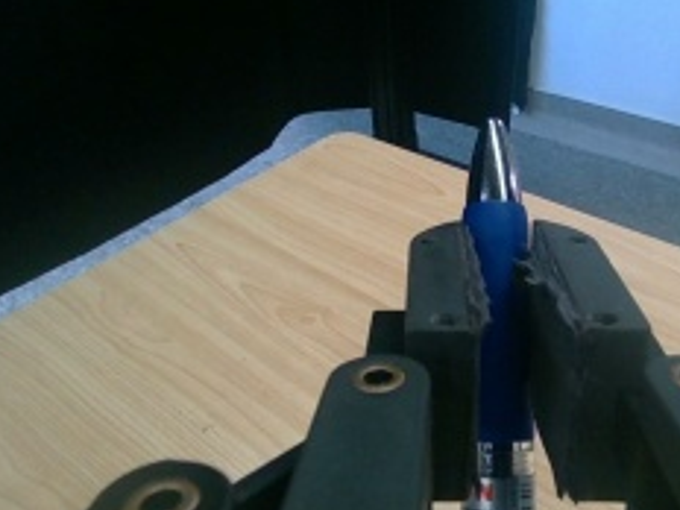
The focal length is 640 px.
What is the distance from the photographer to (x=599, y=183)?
1.55 m

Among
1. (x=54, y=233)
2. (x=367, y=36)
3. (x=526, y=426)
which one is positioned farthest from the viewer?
(x=367, y=36)

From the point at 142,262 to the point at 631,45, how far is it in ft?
5.00

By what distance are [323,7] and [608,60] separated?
2.672 ft

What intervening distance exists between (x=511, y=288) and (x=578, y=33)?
1.79 meters

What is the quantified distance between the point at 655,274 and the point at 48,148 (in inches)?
38.13

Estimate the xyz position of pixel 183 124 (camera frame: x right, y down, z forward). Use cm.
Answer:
(-28.2, -24.2, 123.0)

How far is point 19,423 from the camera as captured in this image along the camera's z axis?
378mm

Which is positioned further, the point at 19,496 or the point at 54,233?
the point at 54,233

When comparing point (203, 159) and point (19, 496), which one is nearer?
point (19, 496)

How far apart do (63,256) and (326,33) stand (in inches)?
26.96

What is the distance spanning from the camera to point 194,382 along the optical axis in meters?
0.38

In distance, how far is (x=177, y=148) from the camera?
1.24m

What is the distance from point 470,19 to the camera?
1.38 metres

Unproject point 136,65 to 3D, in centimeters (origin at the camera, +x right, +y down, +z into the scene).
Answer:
(-33.4, -31.8, 112.5)

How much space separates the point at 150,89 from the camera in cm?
115.8

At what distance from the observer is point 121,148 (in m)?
1.16

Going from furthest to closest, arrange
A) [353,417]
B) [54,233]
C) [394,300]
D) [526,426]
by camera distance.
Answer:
[54,233], [394,300], [526,426], [353,417]

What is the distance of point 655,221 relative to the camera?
4.590 ft

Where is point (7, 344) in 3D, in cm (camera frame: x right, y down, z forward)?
(-20.2, 5.5, 43.1)

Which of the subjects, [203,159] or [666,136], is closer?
[203,159]

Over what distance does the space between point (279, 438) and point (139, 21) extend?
943 mm

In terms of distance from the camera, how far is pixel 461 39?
4.652ft
